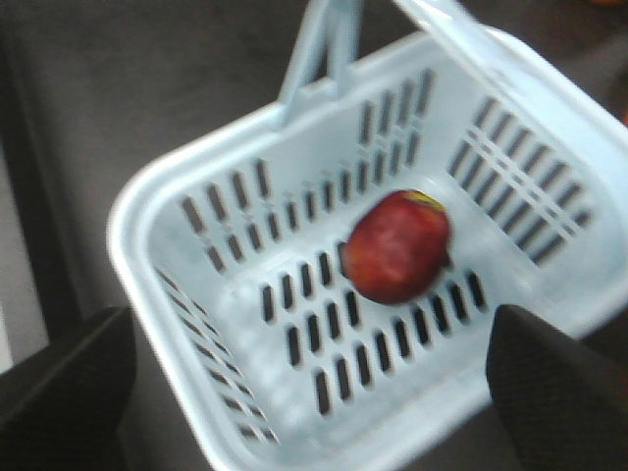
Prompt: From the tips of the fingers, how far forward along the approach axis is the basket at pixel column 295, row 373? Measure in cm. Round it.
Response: In the pointing direction, the distance still to close between the jaws and the basket at pixel column 295, row 373 is 20 cm.

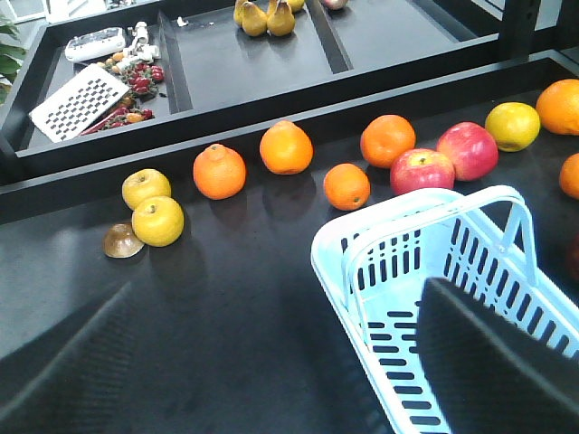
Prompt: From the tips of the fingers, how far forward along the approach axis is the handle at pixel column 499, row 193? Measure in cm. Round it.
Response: In the pointing direction, the distance still to close between the jaws and the handle at pixel column 499, row 193 is 26 cm.

